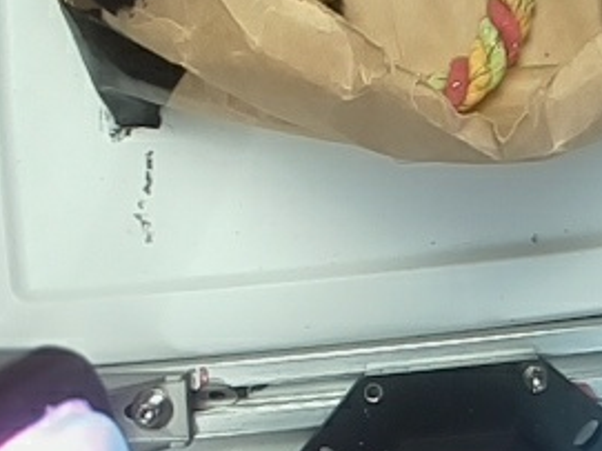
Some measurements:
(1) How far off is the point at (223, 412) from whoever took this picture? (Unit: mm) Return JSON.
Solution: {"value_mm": 304}
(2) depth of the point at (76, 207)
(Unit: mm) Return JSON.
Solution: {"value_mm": 309}
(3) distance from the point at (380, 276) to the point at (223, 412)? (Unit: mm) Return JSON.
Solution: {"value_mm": 83}
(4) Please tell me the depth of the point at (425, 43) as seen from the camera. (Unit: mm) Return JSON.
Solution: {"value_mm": 280}
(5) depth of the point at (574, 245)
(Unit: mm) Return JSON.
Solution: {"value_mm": 283}
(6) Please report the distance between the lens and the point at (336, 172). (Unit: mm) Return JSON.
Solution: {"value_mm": 294}
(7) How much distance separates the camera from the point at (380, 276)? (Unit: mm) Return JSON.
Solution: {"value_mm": 293}
